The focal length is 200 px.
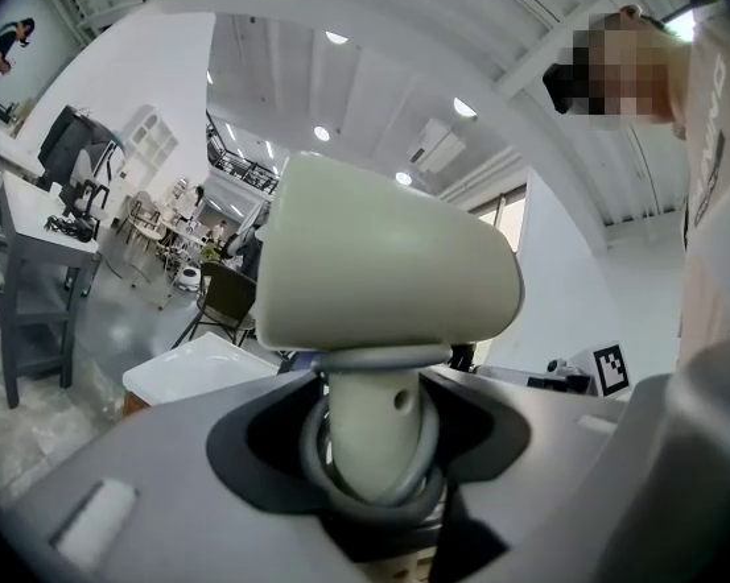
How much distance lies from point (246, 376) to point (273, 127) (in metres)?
8.17

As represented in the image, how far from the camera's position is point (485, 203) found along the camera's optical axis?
437.8cm

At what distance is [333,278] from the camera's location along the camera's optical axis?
0.06 metres

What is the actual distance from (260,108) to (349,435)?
8.84 metres

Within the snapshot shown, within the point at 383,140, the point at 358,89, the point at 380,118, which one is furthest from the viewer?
the point at 383,140

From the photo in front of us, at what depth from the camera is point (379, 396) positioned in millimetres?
75

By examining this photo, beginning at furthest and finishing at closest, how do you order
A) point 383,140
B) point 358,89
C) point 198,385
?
1. point 383,140
2. point 358,89
3. point 198,385

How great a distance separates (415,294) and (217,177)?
787.5cm

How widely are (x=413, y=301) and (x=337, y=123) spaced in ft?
25.00

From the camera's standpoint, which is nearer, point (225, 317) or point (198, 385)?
point (198, 385)

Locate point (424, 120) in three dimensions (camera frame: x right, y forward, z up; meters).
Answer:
(1.562, 4.011, 4.470)

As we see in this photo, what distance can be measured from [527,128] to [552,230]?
2000mm

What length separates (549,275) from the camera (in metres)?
2.01

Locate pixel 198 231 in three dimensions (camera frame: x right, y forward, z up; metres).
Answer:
(-3.940, 3.774, 1.331)

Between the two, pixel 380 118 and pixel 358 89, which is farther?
pixel 380 118

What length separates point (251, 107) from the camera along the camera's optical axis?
473.8cm

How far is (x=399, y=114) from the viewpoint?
13.558 ft

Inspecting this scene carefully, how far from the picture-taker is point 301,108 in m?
4.97

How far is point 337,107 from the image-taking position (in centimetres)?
460.3

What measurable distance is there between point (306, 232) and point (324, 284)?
1.7cm

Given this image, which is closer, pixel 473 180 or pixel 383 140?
pixel 473 180

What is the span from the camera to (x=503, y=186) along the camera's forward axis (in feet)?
11.86

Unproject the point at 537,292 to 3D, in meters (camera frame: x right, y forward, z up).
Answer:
(2.262, 2.119, -0.056)
